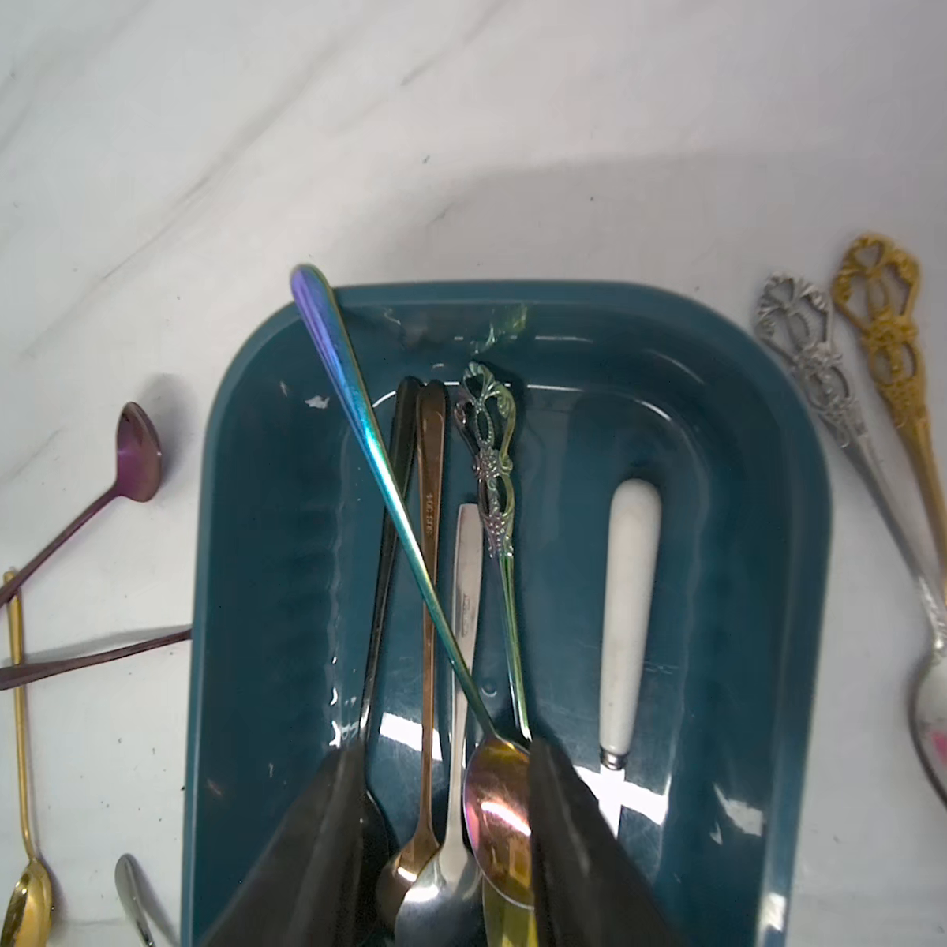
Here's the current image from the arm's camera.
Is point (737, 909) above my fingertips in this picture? no
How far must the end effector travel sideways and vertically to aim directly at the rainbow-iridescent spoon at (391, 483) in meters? left 0.017, up 0.015
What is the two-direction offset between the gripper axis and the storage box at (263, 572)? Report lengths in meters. left 0.065, down 0.025
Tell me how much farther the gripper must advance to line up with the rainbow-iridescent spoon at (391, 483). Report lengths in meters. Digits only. 0.078
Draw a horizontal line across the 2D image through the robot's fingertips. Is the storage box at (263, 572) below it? no
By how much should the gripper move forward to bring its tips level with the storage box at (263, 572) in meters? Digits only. 0.090
